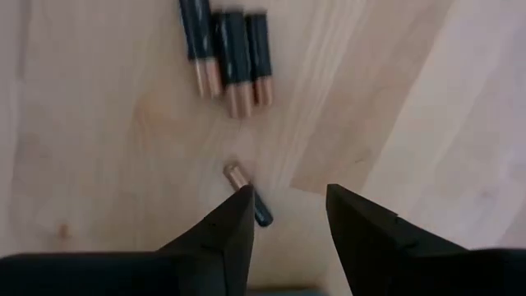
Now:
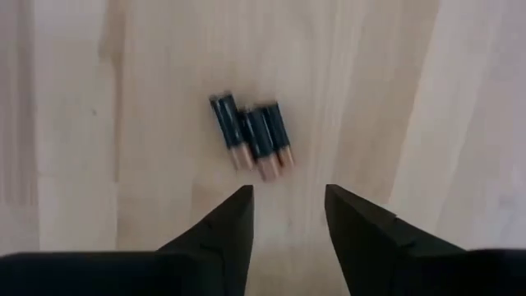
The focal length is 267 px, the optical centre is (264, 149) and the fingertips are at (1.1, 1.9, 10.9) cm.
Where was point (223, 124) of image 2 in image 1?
[188, 22]
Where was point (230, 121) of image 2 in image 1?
[198, 20]
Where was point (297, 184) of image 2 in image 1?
[271, 132]
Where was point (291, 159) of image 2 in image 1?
[270, 95]
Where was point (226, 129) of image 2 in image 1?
[191, 30]
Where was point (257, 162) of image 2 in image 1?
[226, 89]
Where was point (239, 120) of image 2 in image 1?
[211, 24]
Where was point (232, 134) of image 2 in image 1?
[198, 40]
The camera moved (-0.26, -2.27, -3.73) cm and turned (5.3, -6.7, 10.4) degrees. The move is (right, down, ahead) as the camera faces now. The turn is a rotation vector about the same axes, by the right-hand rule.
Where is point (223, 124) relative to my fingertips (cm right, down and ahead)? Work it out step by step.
Match in image 1: (188, 22)
Lens distortion: small
With the camera's turn undone = (188, 22) rotated by (-5.3, 6.7, -10.4) degrees = (205, 66)
Shift in y = 66 − 124 = -58 px
Pixels from centre = 66 − 149 = -83 px
Depth = (focal length × move down − pixels from centre × move ahead) / shift = (267 × (-2.27) − (-83) × (-3.73)) / (-58) = (-606.09 − 309.59) / (-58) = -915.68 / (-58) = 15.8 cm
Right of the camera = (x − centre x) × depth / focal length = (223 − 264) × 15.8 / 267 = -2.4 cm
Down from the camera = (y − centre y) × depth / focal length = (124 − 149) × 15.8 / 267 = -1.5 cm
From the fingertips = (right, down, depth) − fingertips = (-2.4, -1.5, 15.8) − (1.1, 1.9, 10.9) = (-3.5, -3.4, 4.9) cm
If I closed now, would that point be between the fingertips? no
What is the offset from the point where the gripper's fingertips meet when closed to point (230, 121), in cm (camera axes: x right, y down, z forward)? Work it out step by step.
Match in image 1: (198, 20)
Lens distortion: small
With the camera's turn undone = (198, 20) rotated by (-5.3, 6.7, -10.4) degrees = (213, 62)
Shift in y = 62 − 121 = -59 px
Pixels from centre = 62 − 149 = -87 px
Depth = (focal length × move down − pixels from centre × move ahead) / shift = (267 × (-2.27) − (-87) × (-3.73)) / (-59) = (-606.09 − 324.51) / (-59) = -930.6 / (-59) = 15.8 cm
Right of the camera = (x − centre x) × depth / focal length = (230 − 264) × 15.8 / 267 = -2.0 cm
Down from the camera = (y − centre y) × depth / focal length = (121 − 149) × 15.8 / 267 = -1.7 cm
From the fingertips = (right, down, depth) − fingertips = (-2.0, -1.7, 15.8) − (1.1, 1.9, 10.9) = (-3.1, -3.6, 4.9) cm
If I closed now, would that point be between the fingertips? no
